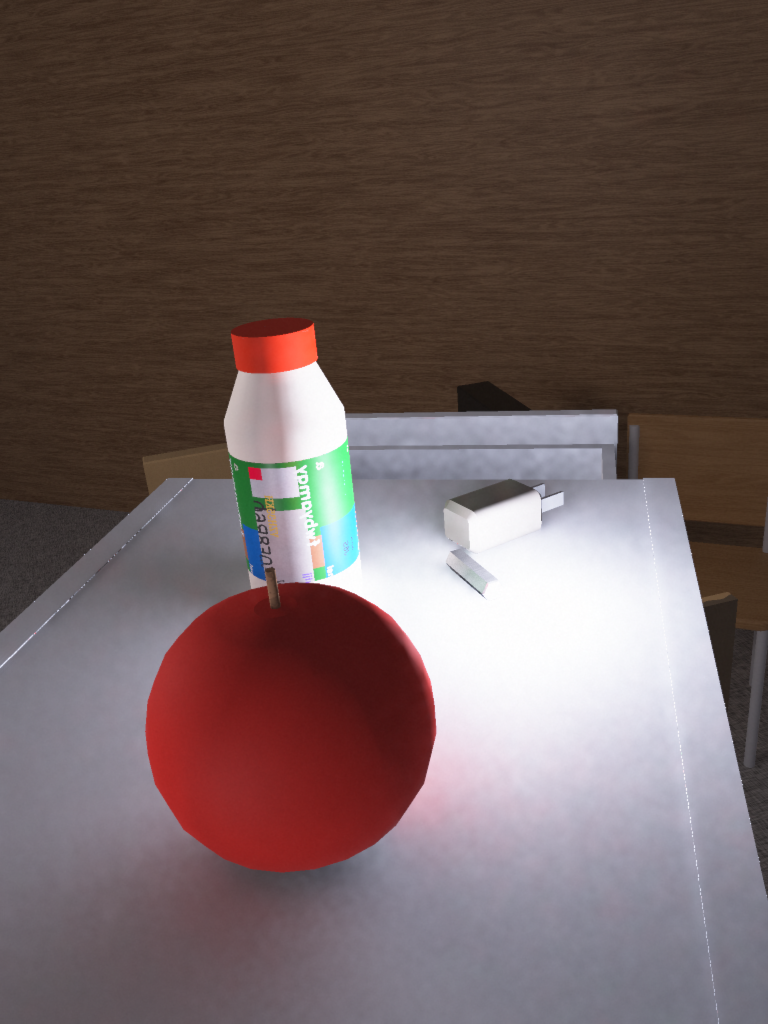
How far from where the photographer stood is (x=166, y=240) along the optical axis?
3.680 meters

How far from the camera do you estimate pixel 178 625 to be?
350 mm

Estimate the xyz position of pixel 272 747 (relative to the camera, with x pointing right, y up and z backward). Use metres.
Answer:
(-0.024, -0.052, -0.196)

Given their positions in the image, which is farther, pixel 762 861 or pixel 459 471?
pixel 762 861

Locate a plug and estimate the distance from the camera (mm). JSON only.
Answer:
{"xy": [497, 514], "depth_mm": 378}

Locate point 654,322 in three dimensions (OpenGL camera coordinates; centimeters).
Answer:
(93.3, 65.4, -307.8)

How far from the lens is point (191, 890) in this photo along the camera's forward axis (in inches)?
8.96

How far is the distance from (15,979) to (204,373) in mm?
3807

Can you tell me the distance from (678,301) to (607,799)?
3.034 metres

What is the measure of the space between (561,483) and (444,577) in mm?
109

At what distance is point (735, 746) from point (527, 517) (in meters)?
2.384

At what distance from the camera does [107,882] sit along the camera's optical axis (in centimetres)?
23.2

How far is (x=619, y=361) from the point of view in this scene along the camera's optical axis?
317.8cm

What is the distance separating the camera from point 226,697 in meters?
0.200

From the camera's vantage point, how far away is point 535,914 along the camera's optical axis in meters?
0.212

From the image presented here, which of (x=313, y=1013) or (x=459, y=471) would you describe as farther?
(x=459, y=471)

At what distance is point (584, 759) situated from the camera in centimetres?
26.0

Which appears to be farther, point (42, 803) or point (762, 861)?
point (762, 861)
